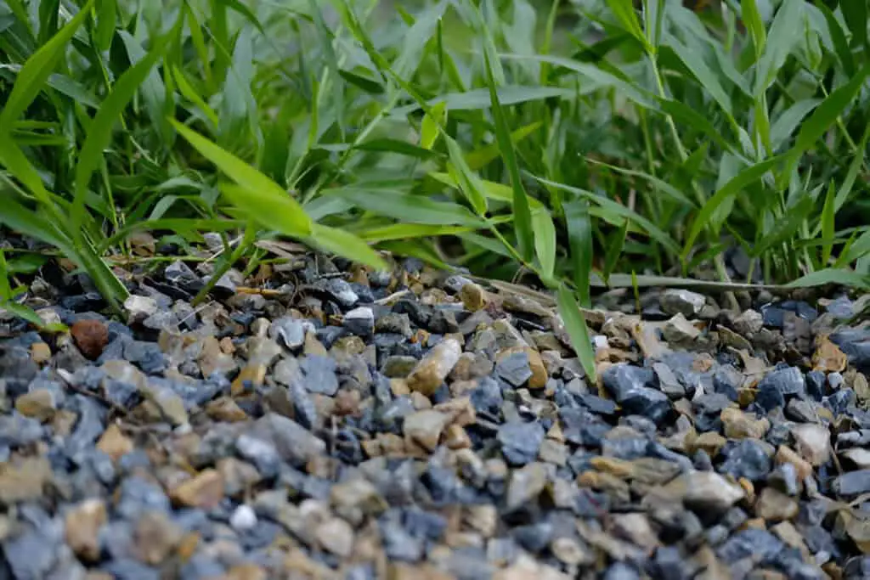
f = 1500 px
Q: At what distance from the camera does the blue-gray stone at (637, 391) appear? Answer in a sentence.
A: The distance between the lens and the blue-gray stone at (637, 391) is 46.2 centimetres.
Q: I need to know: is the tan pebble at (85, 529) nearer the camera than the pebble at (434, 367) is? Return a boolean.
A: True
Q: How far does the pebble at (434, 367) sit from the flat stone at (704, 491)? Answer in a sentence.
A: The straight-line distance between the flat stone at (704, 491) and the pebble at (434, 367) is 9.3 centimetres.
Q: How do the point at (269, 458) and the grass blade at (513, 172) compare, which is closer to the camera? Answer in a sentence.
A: From the camera's viewpoint, the closer of the point at (269, 458) and the grass blade at (513, 172) is the point at (269, 458).
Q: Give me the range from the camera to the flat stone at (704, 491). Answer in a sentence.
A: The flat stone at (704, 491) is at a depth of 41.2 centimetres.
